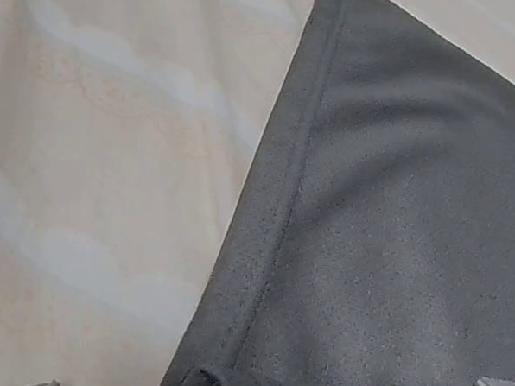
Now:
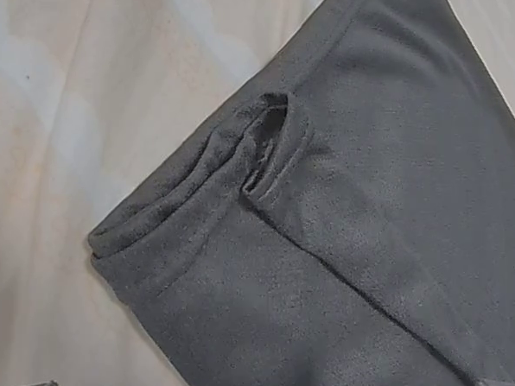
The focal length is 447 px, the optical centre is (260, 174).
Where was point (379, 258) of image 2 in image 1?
out of view
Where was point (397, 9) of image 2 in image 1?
[366, 79]
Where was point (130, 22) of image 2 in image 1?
out of view
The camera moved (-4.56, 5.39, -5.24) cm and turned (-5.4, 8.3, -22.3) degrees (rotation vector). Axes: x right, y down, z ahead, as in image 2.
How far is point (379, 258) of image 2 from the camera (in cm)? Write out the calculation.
Match in image 1: out of view, so can't triangulate
Depth ≈ 18.3 cm
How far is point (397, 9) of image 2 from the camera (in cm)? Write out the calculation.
Match in image 1: (366, 79)
Lens distortion: too large to triangulate
Depth ≈ 25.4 cm
